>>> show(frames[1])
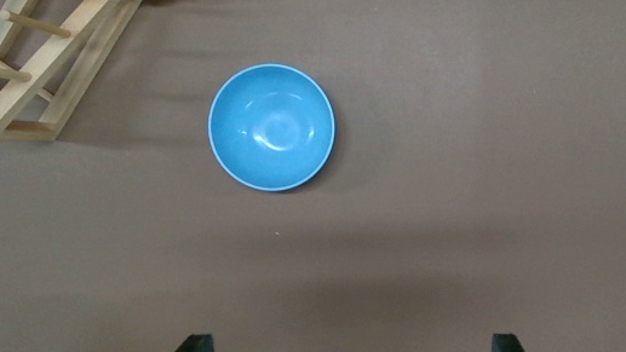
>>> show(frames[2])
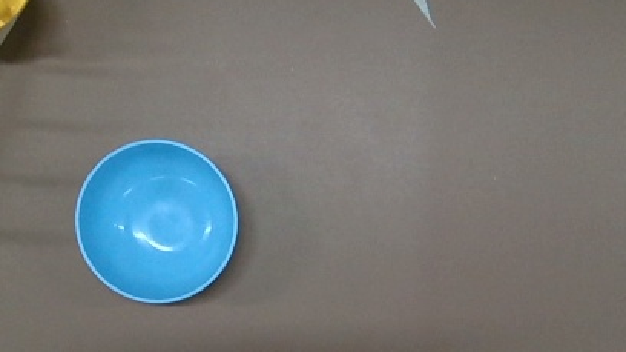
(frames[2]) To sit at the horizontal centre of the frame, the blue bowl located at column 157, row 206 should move right.
